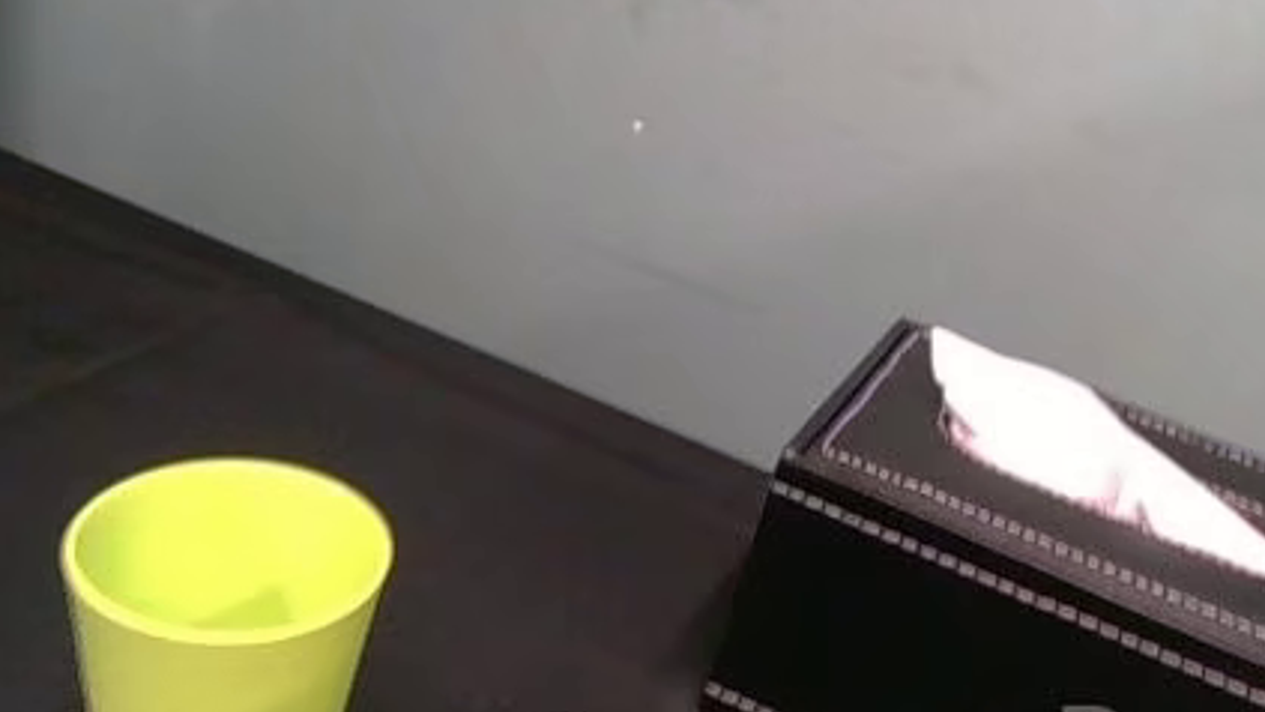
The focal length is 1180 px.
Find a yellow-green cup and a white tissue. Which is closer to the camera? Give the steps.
Yellow-green cup: pixel (225, 575), depth ≈ 27.9 cm
White tissue: pixel (1027, 420), depth ≈ 34.6 cm
Depths: 27.9 < 34.6
Closer to the camera: yellow-green cup
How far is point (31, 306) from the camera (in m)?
0.46
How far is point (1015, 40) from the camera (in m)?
0.65
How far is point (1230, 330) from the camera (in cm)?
65.9
